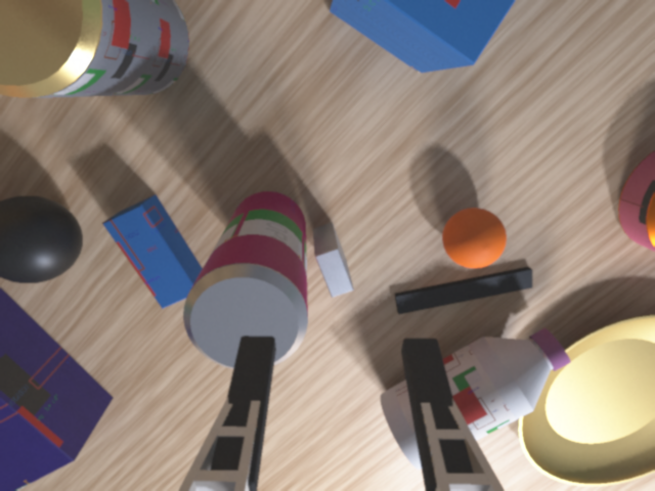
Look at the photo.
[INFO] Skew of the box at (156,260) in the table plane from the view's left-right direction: 66 degrees
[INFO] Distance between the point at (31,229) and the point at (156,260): 7.1 centimetres
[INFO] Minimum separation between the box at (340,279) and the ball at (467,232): 7.0 centimetres
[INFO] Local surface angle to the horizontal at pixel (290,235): 90 degrees
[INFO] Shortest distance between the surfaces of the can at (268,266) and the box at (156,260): 3.5 centimetres
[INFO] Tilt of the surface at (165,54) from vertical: 0 degrees
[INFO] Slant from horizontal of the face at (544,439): 21 degrees
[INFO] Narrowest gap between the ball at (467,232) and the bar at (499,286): 2.5 centimetres
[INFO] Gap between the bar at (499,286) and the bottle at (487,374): 3.2 centimetres
